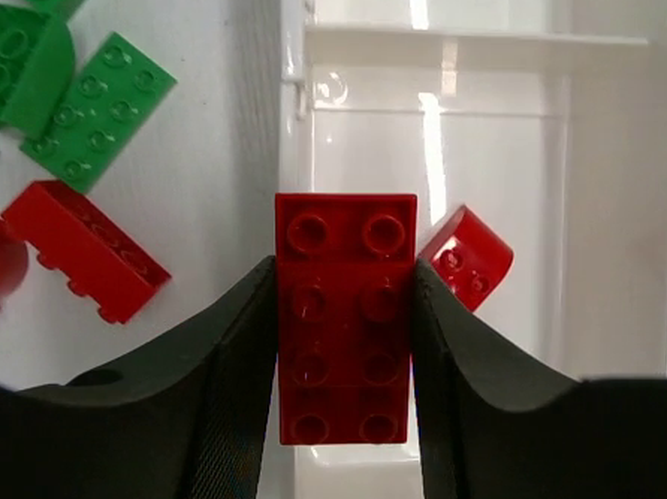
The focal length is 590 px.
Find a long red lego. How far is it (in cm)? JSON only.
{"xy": [346, 247], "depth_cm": 13.8}
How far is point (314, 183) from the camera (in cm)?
26.4
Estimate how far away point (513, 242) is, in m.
0.28
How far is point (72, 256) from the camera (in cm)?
22.6
